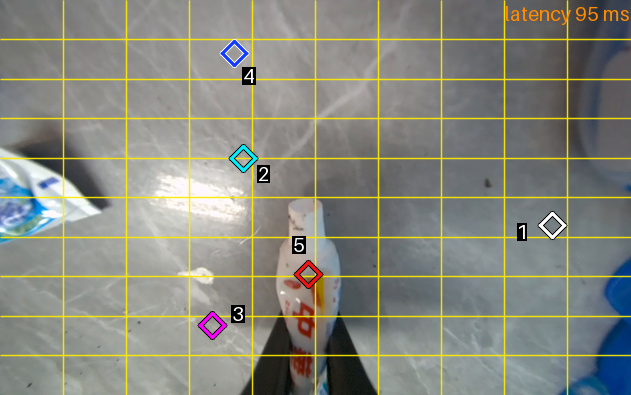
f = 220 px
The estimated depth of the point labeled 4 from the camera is 6 cm.
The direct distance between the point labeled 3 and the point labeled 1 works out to 14 cm.
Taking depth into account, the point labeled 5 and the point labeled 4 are 6 cm apart.
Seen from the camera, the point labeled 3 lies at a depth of 10 cm.
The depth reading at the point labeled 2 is 7 cm.
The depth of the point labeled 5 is 7 cm.
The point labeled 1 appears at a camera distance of 8 cm.
